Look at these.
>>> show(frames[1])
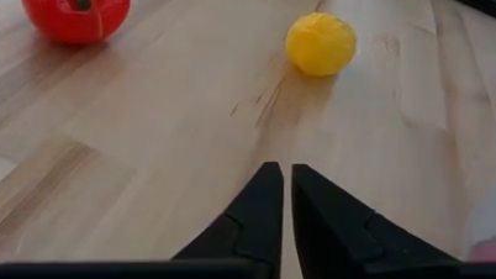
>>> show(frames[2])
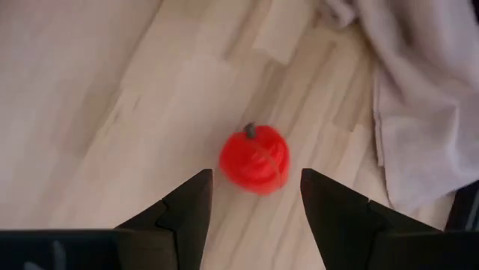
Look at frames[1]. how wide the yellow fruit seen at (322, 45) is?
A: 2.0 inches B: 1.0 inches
A
